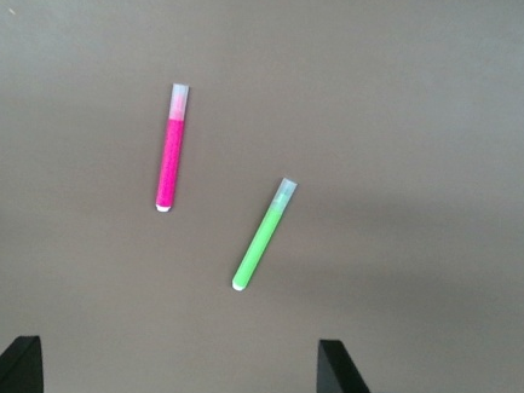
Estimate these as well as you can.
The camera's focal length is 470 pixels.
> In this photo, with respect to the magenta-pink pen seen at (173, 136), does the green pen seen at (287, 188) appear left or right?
right
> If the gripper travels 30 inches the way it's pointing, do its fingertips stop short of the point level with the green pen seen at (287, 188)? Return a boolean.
false
